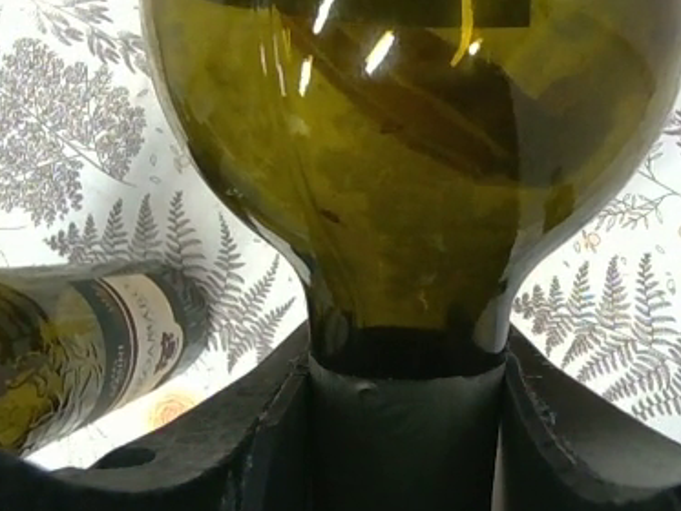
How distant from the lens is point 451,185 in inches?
3.54

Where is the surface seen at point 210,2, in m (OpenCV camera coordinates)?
(-0.016, -0.032, 0.090)

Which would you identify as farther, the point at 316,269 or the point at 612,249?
the point at 612,249

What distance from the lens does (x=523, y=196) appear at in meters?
0.09

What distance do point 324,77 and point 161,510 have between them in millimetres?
53

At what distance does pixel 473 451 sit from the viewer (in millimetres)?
108

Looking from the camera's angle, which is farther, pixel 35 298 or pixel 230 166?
pixel 35 298

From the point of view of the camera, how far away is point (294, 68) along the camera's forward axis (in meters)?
0.09

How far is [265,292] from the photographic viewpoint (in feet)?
1.45

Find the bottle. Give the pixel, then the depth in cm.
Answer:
(413, 68), 8.4 cm

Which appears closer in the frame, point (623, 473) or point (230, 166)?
point (623, 473)

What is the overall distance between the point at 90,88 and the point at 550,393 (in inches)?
16.61

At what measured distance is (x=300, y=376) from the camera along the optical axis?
10.8cm

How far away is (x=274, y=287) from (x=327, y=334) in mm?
334

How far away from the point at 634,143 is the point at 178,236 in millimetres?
379

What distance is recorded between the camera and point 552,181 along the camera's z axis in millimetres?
93

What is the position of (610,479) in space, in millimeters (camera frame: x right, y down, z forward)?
(24, 20, 62)

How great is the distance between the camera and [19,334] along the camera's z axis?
0.853 ft
